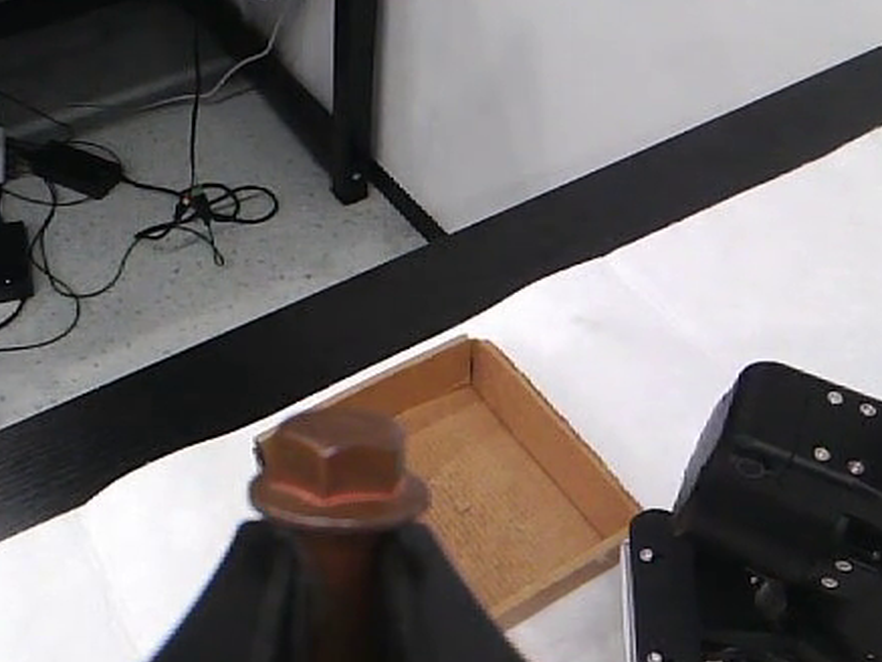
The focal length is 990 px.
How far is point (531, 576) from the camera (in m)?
0.543
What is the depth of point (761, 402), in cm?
36.2
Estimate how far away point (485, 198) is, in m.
1.494
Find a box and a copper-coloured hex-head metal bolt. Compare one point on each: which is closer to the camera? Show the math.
Box: pixel (529, 513), depth ≈ 56.8 cm
Copper-coloured hex-head metal bolt: pixel (338, 483), depth ≈ 10.5 cm
Depths: 10.5 < 56.8
Closer to the camera: copper-coloured hex-head metal bolt
